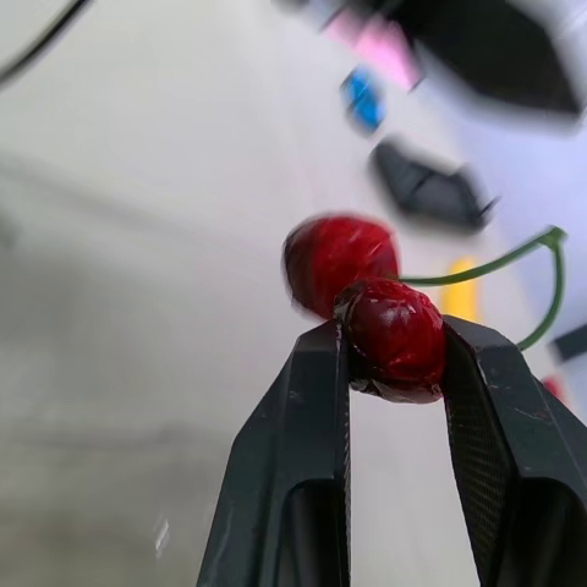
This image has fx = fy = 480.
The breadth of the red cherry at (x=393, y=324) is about 1.8cm.
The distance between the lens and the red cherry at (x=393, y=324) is 8.7cm.
